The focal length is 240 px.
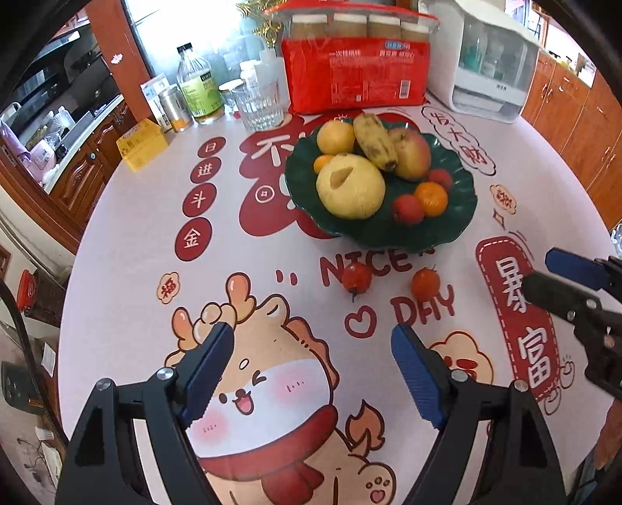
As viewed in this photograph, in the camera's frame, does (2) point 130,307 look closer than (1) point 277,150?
Yes

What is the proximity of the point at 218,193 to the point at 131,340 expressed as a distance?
22.3 centimetres

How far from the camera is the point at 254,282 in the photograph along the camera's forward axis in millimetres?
233

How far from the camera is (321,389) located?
18.2 cm

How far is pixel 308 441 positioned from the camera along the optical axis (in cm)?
16.1

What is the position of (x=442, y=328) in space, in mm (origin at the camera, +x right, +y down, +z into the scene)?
(124, 61, 193)

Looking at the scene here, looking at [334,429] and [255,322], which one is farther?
[255,322]

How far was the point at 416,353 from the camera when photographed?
3.32 inches

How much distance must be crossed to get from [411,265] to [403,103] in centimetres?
36.0

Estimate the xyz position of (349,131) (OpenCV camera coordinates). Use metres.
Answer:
(0.049, -0.163, 0.261)

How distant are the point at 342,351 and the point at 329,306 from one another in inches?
1.69

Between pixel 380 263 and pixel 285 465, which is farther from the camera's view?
pixel 380 263

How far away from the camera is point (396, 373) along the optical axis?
0.181 metres

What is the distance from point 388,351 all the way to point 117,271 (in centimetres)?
35.7

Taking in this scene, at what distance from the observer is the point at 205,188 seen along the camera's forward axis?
0.309m

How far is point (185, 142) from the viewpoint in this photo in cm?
39.0

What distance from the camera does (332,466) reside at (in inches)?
5.78

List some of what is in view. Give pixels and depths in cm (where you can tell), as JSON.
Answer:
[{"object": "red package", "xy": [356, 74], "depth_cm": 30.2}, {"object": "apple", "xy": [412, 154], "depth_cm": 22.4}, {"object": "yellow box", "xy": [142, 146], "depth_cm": 35.2}, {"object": "dark green plate", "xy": [459, 218], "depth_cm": 22.1}, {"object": "banana", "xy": [375, 142], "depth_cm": 20.7}, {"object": "white appliance", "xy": [490, 62]}]
